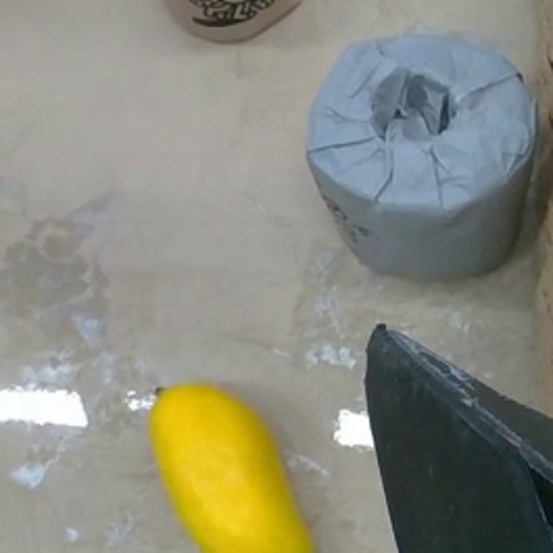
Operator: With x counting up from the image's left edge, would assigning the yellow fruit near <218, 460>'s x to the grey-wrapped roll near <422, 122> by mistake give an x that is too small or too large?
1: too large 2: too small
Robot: 2
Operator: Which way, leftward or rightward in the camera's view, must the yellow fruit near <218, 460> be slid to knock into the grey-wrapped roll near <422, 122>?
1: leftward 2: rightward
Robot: 2
